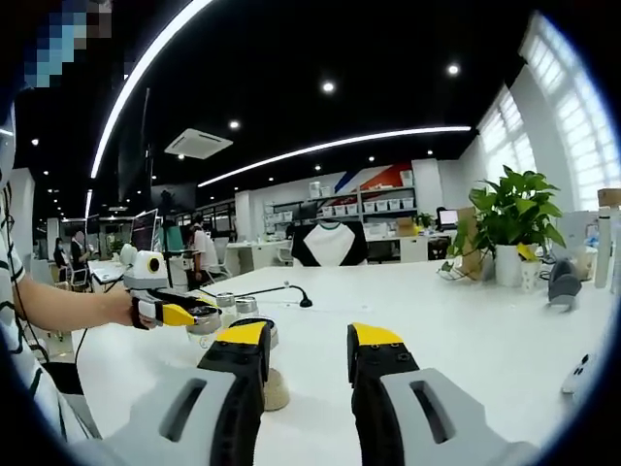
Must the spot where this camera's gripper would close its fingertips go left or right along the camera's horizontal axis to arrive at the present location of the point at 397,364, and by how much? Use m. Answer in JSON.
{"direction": "right", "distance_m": 0.025}

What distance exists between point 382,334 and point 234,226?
5891mm

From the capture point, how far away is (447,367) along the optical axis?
20.1cm

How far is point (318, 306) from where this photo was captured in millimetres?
558

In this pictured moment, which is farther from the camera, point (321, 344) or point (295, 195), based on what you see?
point (295, 195)

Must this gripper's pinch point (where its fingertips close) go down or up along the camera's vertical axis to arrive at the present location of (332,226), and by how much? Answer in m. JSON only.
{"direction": "up", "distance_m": 0.094}

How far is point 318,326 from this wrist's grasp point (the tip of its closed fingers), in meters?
0.342

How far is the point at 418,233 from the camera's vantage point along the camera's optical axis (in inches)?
101.43

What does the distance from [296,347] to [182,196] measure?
2.124 m

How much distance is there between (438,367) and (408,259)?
2575 mm

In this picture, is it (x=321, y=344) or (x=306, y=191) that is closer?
(x=321, y=344)

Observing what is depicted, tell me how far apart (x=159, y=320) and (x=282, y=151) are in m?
4.470

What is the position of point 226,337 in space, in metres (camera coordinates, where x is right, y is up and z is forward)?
(-0.040, -0.051, 0.085)

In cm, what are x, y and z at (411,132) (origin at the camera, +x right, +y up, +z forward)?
(184.6, 178.6, 300.2)

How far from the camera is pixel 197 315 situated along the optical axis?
0.229 m

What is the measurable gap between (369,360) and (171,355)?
40.8 centimetres

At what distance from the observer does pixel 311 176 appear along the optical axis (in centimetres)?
568.8

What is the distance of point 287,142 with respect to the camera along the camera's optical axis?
3.825 metres

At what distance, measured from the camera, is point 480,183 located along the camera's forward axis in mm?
2984

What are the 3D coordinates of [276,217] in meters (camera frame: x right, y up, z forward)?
(-0.884, 0.403, 5.561)

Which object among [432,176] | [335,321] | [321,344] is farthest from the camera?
[432,176]

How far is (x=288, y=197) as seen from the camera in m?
5.596

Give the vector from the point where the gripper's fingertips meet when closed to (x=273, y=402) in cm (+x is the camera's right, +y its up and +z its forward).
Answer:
(-5.4, -15.1, 5.5)

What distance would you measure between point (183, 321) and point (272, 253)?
3.537 meters

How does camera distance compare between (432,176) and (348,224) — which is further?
(432,176)

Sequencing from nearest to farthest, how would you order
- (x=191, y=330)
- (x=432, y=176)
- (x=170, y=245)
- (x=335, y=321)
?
1. (x=191, y=330)
2. (x=335, y=321)
3. (x=170, y=245)
4. (x=432, y=176)

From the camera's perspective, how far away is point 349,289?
2.231 feet
